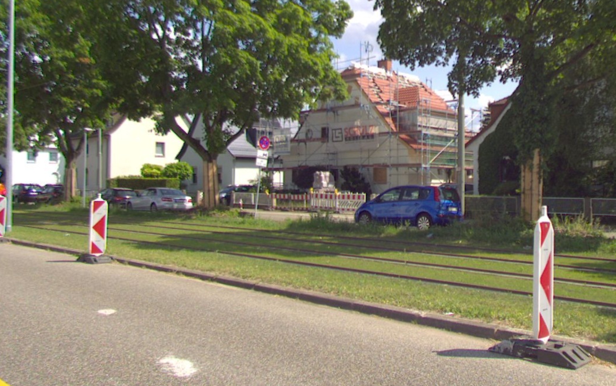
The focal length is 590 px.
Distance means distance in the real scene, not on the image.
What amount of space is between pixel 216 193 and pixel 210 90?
564 centimetres

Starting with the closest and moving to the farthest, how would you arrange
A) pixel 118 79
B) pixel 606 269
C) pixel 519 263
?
1. pixel 606 269
2. pixel 519 263
3. pixel 118 79

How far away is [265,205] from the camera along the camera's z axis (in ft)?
126

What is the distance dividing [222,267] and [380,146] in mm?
28842

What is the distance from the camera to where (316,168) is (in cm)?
4110

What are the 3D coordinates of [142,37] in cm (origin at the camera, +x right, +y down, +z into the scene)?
(-695, -645, 2606)

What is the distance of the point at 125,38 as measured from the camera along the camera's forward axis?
995 inches

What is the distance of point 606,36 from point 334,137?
2662 centimetres

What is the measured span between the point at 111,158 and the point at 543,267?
5878cm

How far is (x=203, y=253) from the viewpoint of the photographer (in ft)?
45.3

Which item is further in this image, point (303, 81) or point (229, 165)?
point (229, 165)

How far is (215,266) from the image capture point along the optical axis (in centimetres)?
1076

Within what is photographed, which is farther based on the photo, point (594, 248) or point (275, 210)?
point (275, 210)

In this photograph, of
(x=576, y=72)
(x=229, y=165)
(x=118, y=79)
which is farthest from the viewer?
(x=229, y=165)

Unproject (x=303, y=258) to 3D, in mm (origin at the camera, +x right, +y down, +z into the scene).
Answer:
(-55, 1344, 12726)

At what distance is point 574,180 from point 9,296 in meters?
21.3

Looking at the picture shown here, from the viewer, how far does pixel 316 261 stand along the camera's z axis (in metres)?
12.0

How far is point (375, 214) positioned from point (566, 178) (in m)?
9.54

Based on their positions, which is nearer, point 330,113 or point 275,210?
point 275,210

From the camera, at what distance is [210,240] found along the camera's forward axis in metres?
16.6

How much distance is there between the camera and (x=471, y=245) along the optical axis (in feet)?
47.7

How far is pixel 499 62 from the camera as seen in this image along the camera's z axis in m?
20.9

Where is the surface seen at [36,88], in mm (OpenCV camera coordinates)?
(-17172, -6613, 40382)
